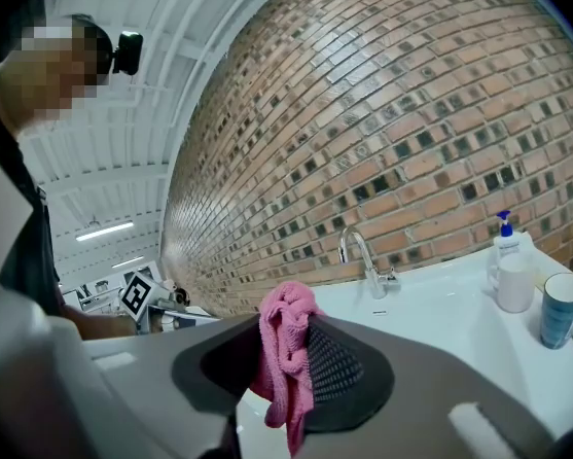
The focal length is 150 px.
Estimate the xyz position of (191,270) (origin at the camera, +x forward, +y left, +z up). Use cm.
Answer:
(206.4, 141.9, -59.6)

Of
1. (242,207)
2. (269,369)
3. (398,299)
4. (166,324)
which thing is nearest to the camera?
(269,369)

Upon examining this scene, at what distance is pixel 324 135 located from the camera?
51.5 cm

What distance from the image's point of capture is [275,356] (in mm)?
87

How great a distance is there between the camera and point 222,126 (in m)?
0.879

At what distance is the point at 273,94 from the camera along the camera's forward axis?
0.600 meters

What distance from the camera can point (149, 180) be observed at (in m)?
2.228

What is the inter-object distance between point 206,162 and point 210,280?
4.066ft

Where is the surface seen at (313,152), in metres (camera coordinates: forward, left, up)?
(0.559, -0.101, 0.292)

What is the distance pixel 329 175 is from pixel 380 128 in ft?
0.755

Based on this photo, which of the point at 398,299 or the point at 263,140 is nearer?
the point at 398,299

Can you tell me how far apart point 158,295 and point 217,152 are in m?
1.029

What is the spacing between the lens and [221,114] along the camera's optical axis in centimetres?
86.4

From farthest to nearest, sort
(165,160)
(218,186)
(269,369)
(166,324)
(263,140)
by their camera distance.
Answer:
(165,160) → (218,186) → (263,140) → (166,324) → (269,369)

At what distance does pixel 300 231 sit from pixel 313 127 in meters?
0.423

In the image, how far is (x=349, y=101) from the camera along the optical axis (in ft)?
1.403

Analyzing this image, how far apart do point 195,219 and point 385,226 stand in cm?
161.4

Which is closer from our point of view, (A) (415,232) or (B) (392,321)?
(B) (392,321)

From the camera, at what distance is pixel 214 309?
1811 mm

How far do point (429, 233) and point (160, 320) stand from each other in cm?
66.6

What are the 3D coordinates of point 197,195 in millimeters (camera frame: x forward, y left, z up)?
(1328, 836, 331)

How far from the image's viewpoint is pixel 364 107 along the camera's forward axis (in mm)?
404

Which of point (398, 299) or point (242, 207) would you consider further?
point (242, 207)
